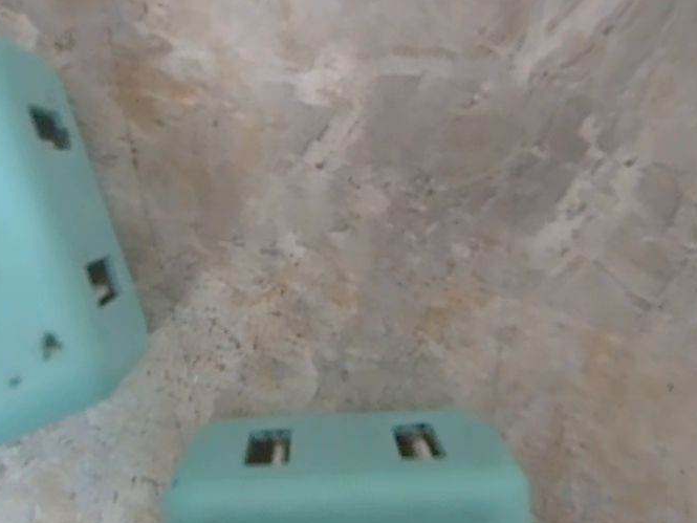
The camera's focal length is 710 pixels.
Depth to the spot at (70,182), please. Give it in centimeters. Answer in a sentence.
From the lens, the spot at (70,182) is about 8.2 centimeters away.
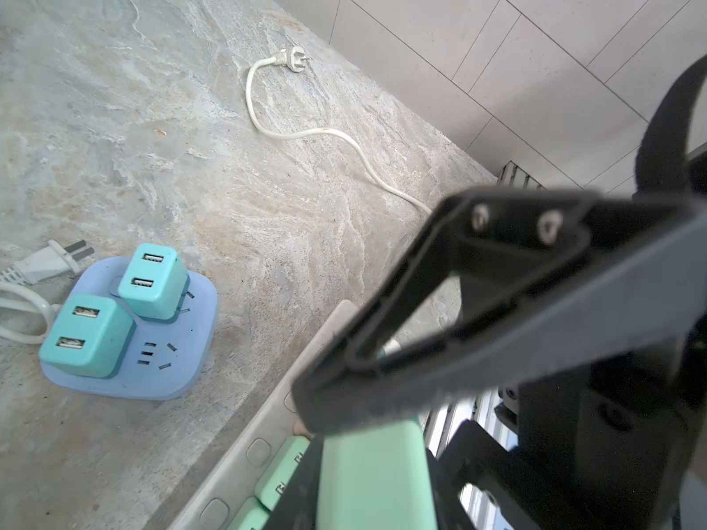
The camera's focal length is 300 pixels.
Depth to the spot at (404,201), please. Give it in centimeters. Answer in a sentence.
From the lens, the spot at (404,201) is about 43.8 centimeters away.
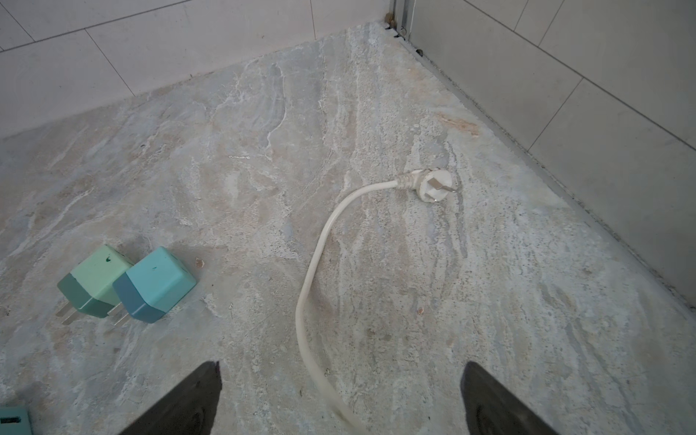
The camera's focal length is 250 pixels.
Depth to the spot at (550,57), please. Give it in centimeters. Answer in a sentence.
From the lens, the spot at (550,57) is about 29.4 centimeters away.
